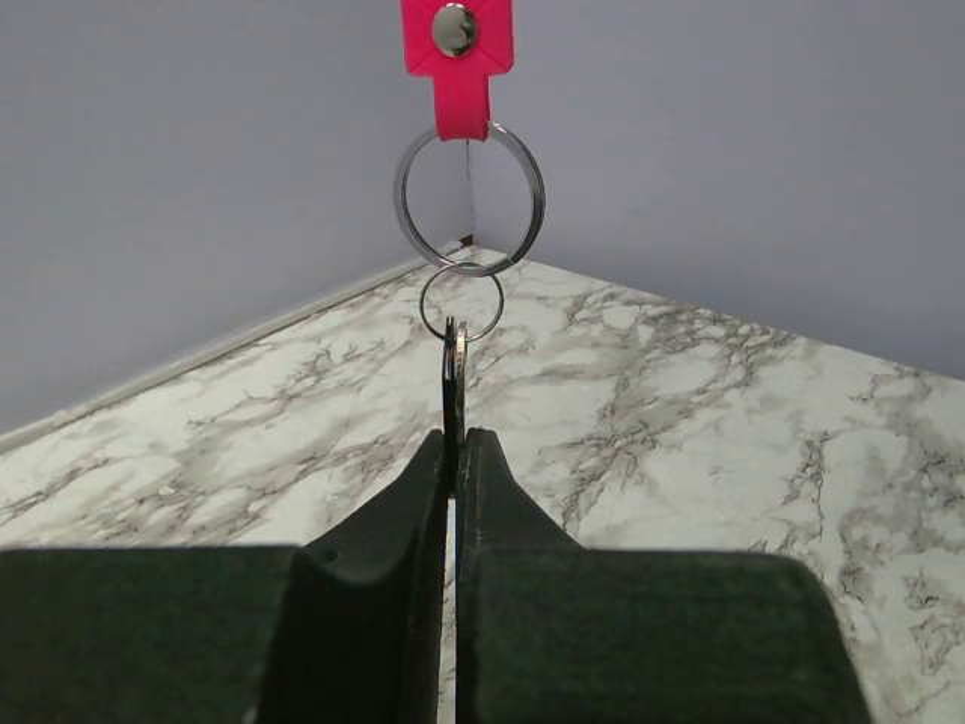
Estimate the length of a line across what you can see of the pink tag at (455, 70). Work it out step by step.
Real size ≈ 1.8 cm
Edges: (407, 70), (508, 70)
Size in pixels = 508 - 407 = 101 px
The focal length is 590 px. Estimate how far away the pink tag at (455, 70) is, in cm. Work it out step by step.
Distance = focal length · real size / size in pixels = 590 · 1.8 / 101 = 10.5 cm
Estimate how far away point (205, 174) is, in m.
0.560
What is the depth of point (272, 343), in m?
0.608
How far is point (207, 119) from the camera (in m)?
0.545
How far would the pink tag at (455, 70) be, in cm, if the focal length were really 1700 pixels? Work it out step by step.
Distance = focal length · real size / size in pixels = 1700 · 1.8 / 101 = 30.3 cm
